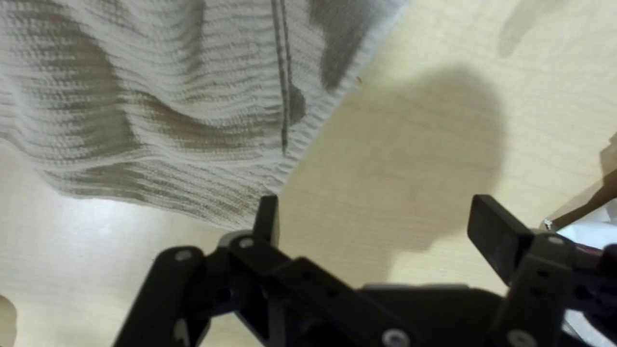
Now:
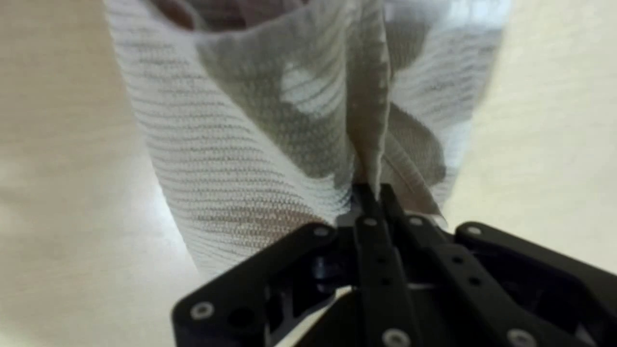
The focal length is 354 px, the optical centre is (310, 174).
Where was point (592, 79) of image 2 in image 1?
[535, 130]
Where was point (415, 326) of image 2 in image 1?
on the gripper
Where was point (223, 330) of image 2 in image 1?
on the gripper
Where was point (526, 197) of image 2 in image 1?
[449, 237]
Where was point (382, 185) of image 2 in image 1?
moved
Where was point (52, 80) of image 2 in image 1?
out of view
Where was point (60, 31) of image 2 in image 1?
out of view
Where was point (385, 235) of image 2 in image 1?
on the gripper
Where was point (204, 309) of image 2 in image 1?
on the gripper
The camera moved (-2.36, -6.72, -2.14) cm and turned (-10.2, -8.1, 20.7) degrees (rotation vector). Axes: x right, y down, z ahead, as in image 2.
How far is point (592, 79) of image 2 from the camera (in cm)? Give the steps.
In image 1: (535, 130)
Lens distortion: small
With the camera's turn undone = (535, 130) rotated by (10.2, 8.1, -20.7) degrees = (581, -46)
Parallax in y = -46 - 79 = -125 px
Pixels from centre = -46 - 174 = -220 px
Depth = (focal length · move down - pixels from centre · move ahead) / parallax = (354 · (-6.72) - (-220) · (-2.14)) / (-125) = (-2378.88 - 470.8) / (-125) = -2849.68 / (-125) = 22.8 cm
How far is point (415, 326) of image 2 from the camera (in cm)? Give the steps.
In image 1: it moves with the camera, so can't triangulate
Depth by eye ≈ 7.3 cm
